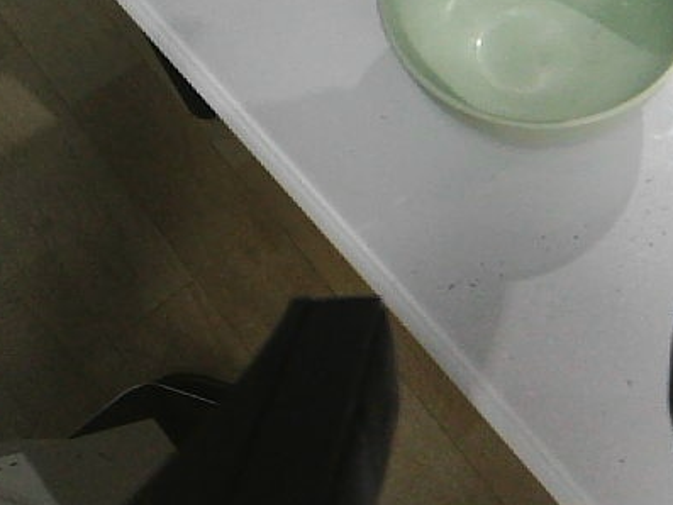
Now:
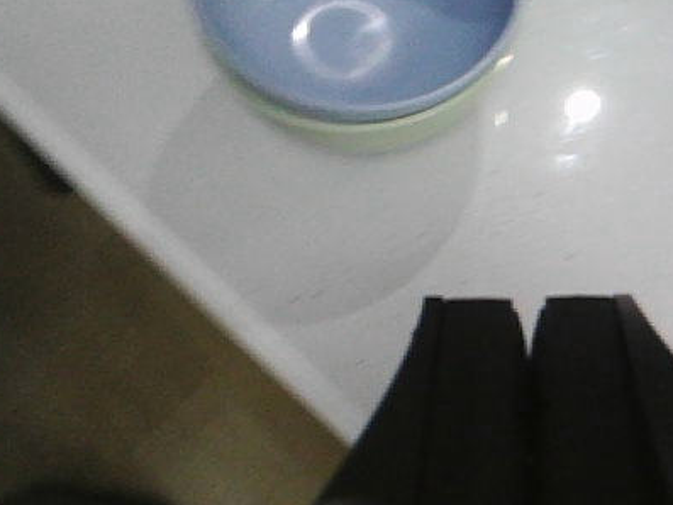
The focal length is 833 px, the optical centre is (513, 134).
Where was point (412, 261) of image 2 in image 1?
[564, 263]
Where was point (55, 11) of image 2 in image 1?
out of view
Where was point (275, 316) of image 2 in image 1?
[432, 301]
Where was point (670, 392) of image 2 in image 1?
on the gripper
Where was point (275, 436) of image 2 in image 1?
hidden
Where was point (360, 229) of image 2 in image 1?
[516, 225]
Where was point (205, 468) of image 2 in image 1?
hidden
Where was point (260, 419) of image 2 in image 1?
hidden
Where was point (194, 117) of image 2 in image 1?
[366, 97]
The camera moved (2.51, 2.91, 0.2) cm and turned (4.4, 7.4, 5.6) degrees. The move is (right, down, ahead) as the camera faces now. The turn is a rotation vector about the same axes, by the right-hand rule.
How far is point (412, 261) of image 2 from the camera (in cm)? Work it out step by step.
Same point in image 1: (564, 263)
Lens distortion: small
Corrected for the turn = (564, 263) rotated by (-4.4, -7.4, -5.6) degrees = (472, 329)
Disparity in y = 329 - 261 = 68 px
Pixels from centre = 329 - 134 = 195 px
Depth = (focal length * move down - pixels from centre * move ahead) / disparity = (833 * 2.91 - 195 * 0.2) / 68 = (2424.03 - 39) / 68 = 2385.03 / 68 = 35.1 cm
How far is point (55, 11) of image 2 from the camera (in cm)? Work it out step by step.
Same point in image 1: out of view, so can't triangulate
Depth by eye ≈ 40.2 cm
